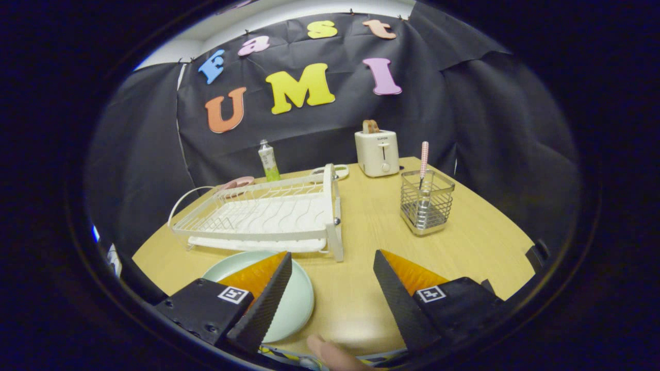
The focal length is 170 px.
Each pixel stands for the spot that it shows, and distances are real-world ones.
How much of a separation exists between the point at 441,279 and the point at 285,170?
89.3 cm

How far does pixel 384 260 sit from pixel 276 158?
85.9cm

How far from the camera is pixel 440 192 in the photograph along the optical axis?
0.711 feet

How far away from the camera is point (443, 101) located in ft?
2.227

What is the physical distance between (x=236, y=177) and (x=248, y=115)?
43.3 cm

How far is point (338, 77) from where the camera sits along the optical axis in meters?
0.677

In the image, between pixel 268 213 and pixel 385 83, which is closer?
pixel 268 213

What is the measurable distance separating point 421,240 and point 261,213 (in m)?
0.388

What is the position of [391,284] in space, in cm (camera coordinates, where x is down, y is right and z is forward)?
(7.8, 4.0, 9.5)

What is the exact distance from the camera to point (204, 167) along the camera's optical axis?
84.1 cm

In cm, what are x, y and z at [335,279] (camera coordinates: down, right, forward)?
(14.6, 0.1, 20.6)

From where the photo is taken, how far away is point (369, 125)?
569 millimetres

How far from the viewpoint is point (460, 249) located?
0.640 ft

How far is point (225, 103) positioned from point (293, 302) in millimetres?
1120

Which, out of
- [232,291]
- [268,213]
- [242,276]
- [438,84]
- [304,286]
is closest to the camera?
[232,291]

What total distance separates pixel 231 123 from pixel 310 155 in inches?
21.28

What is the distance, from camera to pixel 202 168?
2.754 feet

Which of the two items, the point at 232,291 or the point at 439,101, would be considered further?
the point at 439,101

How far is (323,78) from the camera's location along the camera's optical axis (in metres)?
0.681

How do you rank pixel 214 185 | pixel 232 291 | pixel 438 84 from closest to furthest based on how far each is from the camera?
pixel 232 291 → pixel 438 84 → pixel 214 185

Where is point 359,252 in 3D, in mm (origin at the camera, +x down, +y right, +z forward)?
(118, 40, 254)

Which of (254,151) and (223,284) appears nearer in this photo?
(223,284)

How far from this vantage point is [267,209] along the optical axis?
1.427ft
